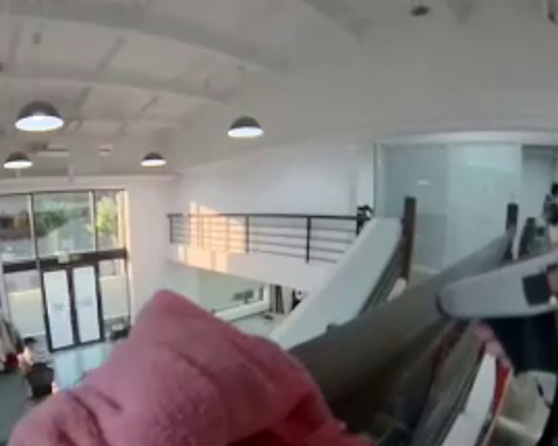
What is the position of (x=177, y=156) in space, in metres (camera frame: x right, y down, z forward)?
(-2.380, -1.707, 7.545)

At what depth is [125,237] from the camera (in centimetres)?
762.8

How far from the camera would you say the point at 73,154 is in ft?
16.433

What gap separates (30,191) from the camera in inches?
220.29

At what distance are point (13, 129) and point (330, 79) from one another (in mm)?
6092

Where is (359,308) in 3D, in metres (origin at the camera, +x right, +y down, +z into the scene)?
(0.974, 0.948, 3.803)

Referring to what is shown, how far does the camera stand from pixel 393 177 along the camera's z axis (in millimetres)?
6426

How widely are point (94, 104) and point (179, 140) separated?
94.15 inches

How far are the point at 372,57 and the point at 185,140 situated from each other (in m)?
4.406

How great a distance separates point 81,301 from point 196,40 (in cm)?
649.8

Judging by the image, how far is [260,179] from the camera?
6.669m

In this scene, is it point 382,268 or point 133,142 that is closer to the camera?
point 382,268

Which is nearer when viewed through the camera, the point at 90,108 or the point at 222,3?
the point at 222,3

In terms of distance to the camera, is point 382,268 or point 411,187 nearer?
point 382,268

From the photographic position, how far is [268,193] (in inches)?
258.58

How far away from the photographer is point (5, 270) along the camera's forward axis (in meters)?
5.050

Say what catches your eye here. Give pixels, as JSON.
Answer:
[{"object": "cloth", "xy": [160, 436]}]

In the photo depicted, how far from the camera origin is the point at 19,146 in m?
5.181
